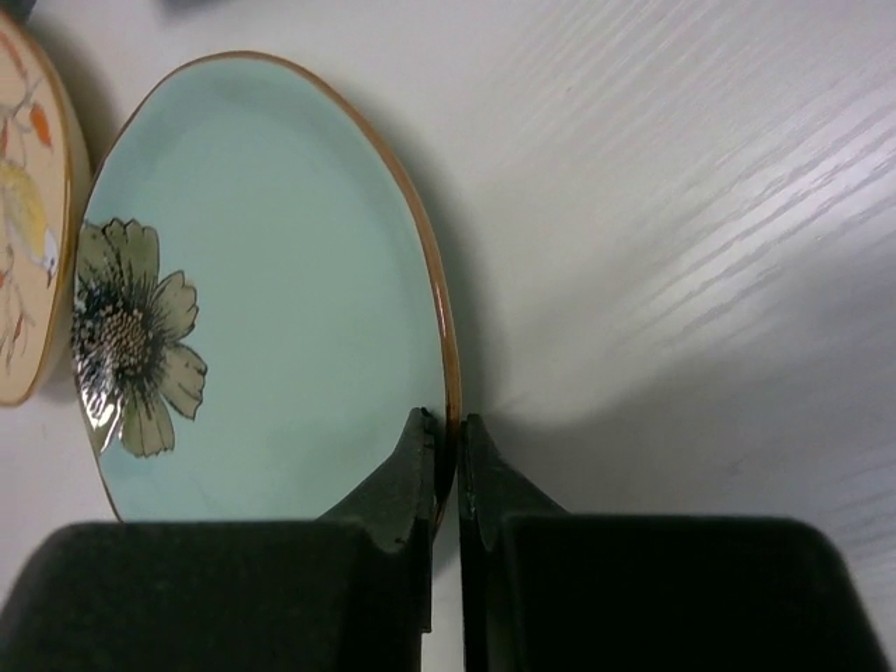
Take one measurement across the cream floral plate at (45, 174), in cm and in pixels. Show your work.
Physical size ≈ 14.4 cm
Opposite edges: (44, 56), (44, 378)
Size in the image = 378 - 56 = 322 px
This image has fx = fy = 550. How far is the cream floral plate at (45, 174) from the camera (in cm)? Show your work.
Distance from the camera = focal length · physical size / size in the image = 550 · 14.4 / 322 = 24.6 cm
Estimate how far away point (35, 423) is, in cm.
31.8
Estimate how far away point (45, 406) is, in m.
0.309
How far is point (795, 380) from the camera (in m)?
0.111
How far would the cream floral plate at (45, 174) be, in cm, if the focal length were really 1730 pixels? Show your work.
Distance from the camera = focal length · physical size / size in the image = 1730 · 14.4 / 322 = 77.4 cm
